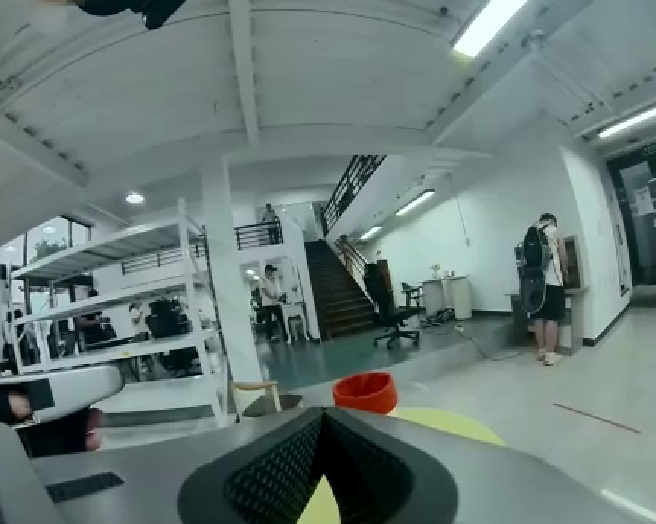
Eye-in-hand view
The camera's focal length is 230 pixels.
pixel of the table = [455, 425]
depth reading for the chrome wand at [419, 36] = no chrome wand visible
